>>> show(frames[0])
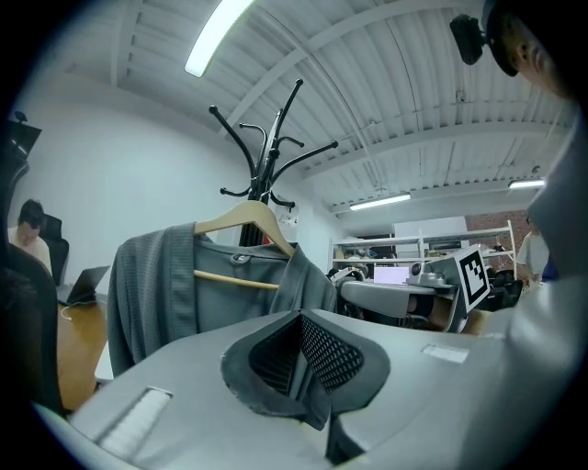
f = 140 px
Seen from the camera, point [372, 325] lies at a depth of 0.07 m.
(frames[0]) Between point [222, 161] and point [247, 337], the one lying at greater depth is point [222, 161].
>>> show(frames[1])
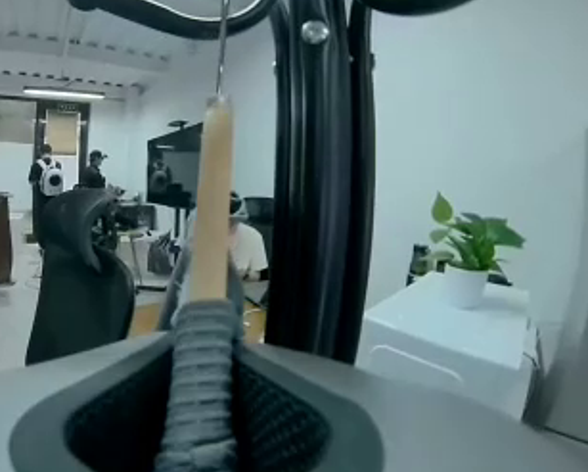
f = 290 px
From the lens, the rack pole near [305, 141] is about 0.13 m away.
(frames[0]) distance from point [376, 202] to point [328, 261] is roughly 1.64 m
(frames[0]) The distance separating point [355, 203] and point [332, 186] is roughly 0.61 m.
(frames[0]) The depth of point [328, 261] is 3.10 m.
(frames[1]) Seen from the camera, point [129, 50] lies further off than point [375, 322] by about 2.13 m.
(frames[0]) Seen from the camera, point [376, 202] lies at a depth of 2.32 m.
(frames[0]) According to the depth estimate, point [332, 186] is 2.75 m from the camera.
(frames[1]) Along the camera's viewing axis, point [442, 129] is 1.27 m out.
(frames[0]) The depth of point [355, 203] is 2.62 m.
